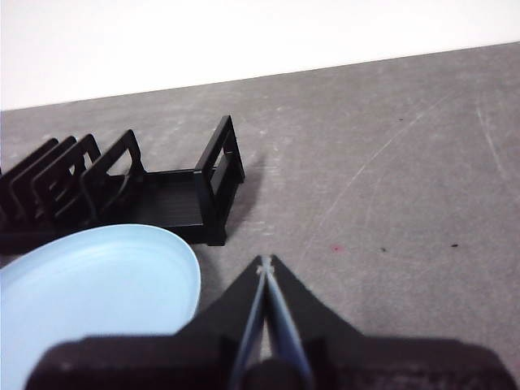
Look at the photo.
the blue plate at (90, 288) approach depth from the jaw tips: 15.1 cm.
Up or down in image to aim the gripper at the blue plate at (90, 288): Down.
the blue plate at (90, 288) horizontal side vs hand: Left.
